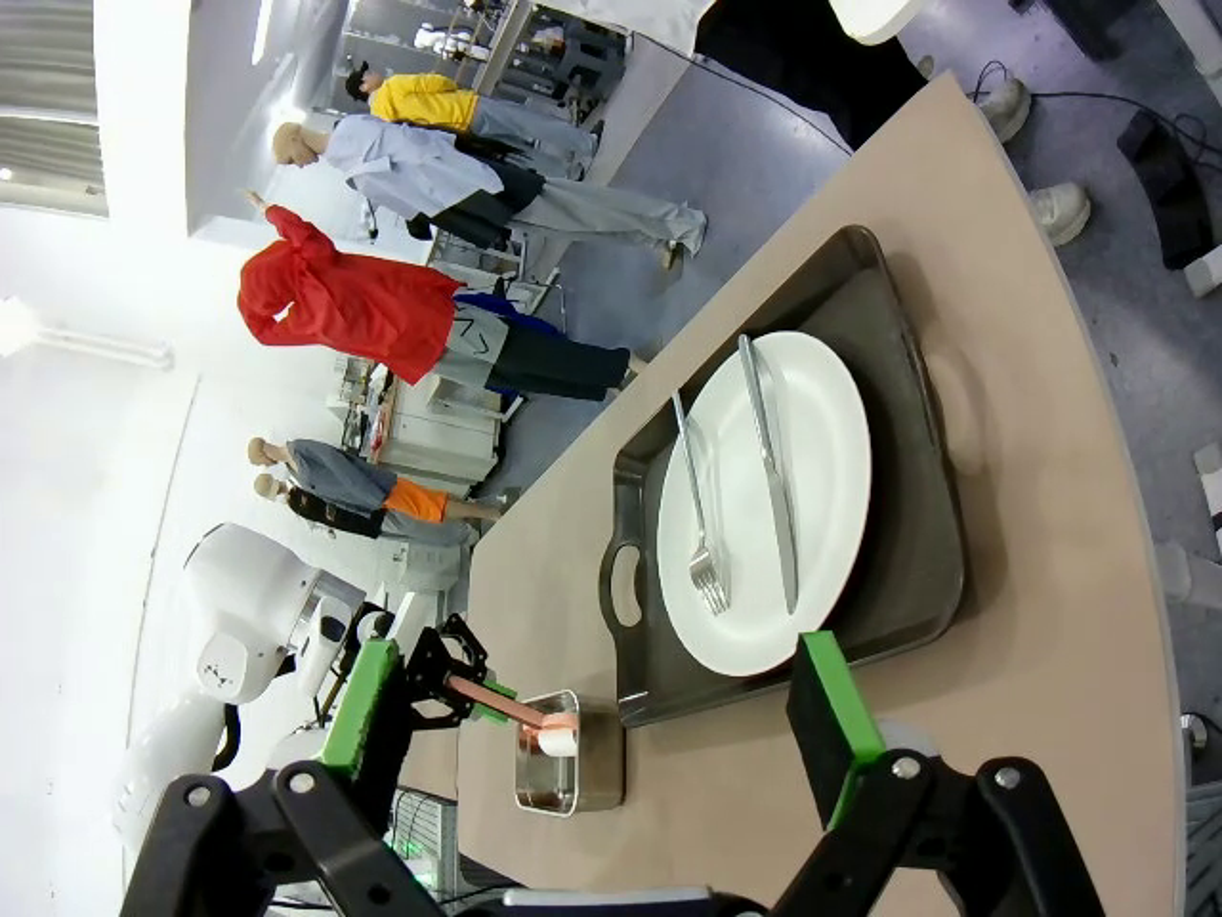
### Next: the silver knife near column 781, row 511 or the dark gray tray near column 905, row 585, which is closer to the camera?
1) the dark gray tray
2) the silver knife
1

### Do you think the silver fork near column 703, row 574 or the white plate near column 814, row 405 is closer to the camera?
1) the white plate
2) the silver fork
1

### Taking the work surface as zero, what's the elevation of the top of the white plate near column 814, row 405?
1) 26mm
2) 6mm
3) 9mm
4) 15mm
1

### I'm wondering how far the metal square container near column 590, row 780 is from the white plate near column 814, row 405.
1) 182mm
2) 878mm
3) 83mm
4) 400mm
4

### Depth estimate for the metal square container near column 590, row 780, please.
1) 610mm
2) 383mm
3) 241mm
1

